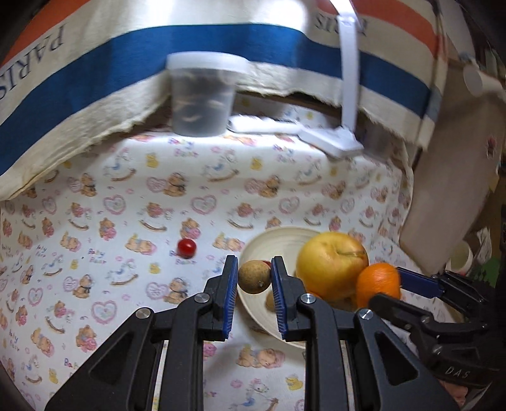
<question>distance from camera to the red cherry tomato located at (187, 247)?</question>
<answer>about 24.5cm</answer>
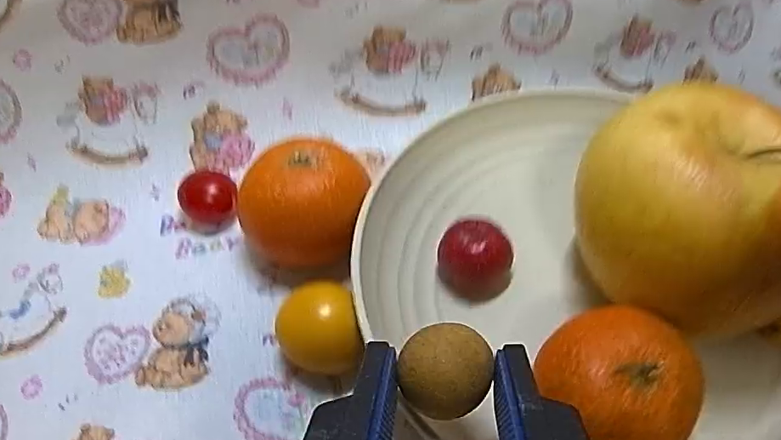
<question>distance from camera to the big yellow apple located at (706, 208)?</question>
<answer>about 12.1cm</answer>
